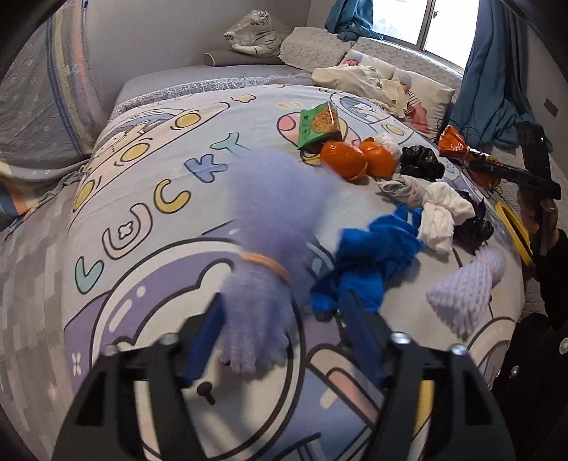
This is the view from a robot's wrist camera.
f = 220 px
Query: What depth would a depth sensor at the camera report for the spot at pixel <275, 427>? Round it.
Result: 4 inches.
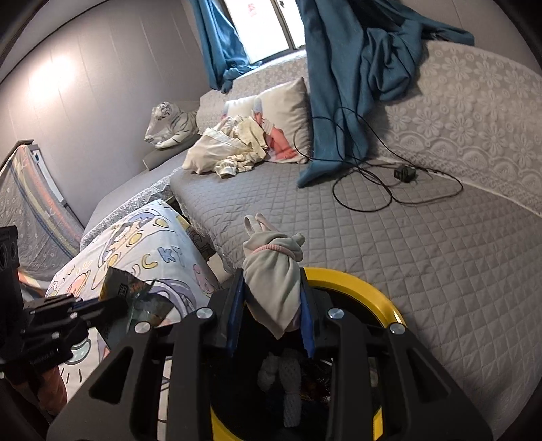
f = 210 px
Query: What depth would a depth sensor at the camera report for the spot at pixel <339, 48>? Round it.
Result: 23 inches.
